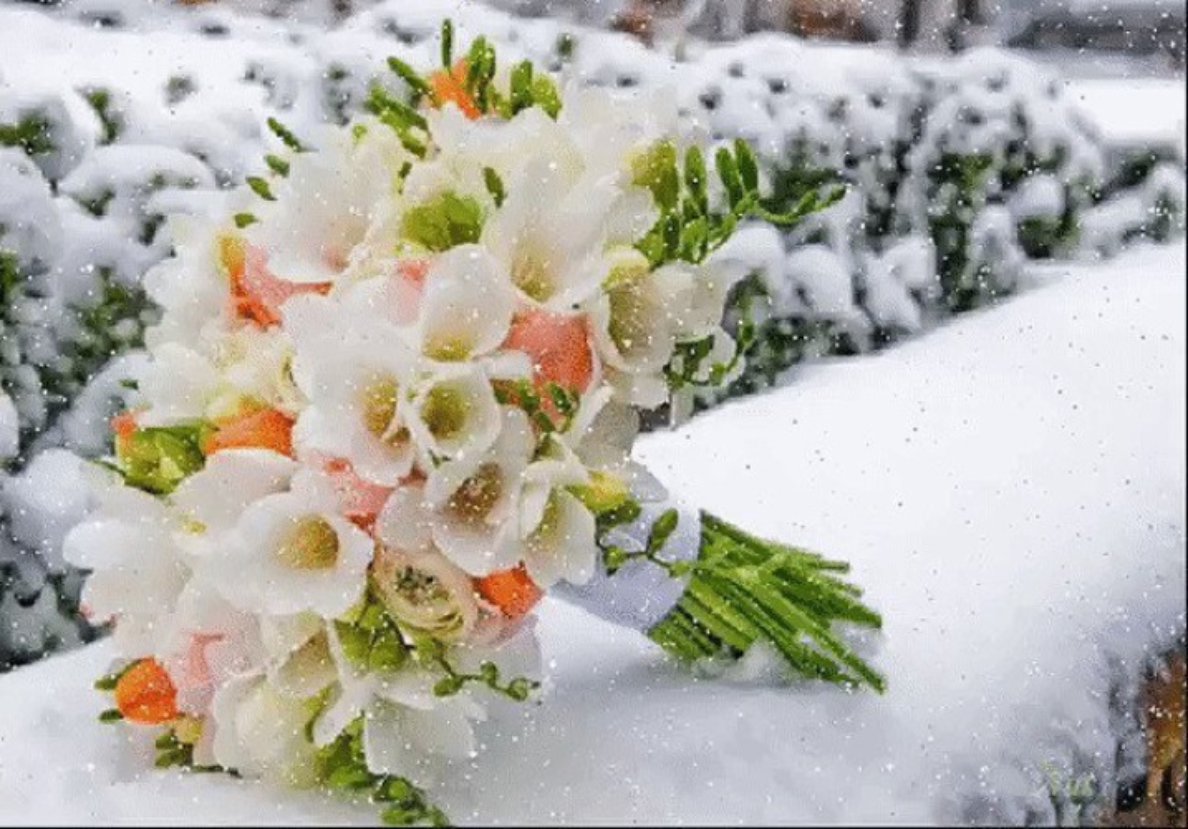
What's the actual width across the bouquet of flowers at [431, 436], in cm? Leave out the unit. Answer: 27.0
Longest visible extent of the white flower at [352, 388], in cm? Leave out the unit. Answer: 6.3
